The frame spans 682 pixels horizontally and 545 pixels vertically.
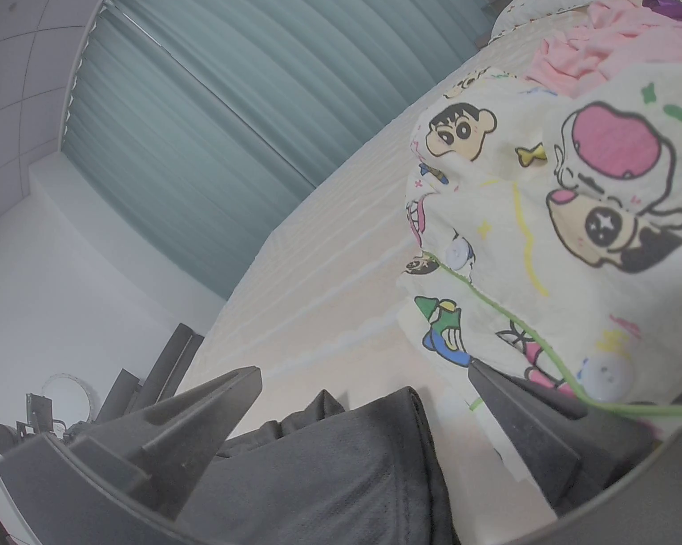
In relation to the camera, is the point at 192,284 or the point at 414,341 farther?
the point at 192,284

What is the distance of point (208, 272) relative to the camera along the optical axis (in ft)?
7.061

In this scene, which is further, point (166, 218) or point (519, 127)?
point (166, 218)

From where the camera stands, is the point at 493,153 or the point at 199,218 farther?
the point at 199,218

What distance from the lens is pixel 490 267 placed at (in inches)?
3.06

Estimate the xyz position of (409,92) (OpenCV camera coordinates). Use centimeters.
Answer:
(38.0, -102.7, 105.9)

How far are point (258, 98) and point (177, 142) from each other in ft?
2.405

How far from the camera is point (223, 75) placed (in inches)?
41.28

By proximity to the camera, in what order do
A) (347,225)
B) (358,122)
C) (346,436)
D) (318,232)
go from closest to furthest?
(346,436) < (347,225) < (318,232) < (358,122)

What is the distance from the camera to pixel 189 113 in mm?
1205

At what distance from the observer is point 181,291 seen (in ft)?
6.737

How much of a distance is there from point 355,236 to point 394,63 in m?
1.299

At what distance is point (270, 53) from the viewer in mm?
965

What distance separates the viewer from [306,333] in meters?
0.264

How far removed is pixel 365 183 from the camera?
483 mm

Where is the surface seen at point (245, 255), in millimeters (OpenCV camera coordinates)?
(-850, -139, 1985)

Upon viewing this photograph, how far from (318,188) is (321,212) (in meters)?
0.545

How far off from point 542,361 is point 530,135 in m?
0.097

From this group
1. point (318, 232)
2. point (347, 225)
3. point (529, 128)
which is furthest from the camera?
point (318, 232)

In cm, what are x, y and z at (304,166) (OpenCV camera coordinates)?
(-24.3, -68.5, 142.0)

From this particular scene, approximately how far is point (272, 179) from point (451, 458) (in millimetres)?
1682

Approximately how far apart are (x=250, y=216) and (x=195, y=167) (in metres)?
0.568

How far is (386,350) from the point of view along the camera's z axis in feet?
0.523
